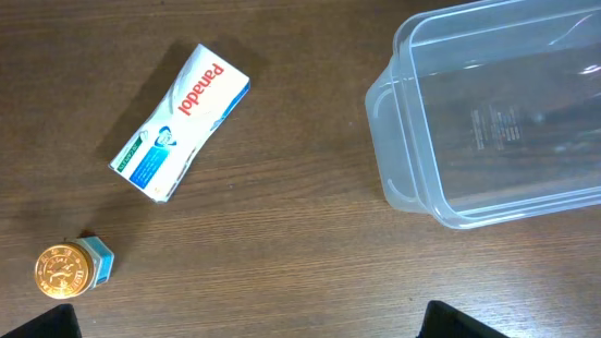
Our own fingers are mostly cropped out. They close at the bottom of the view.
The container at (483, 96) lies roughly 32.1 cm from the fingertips.
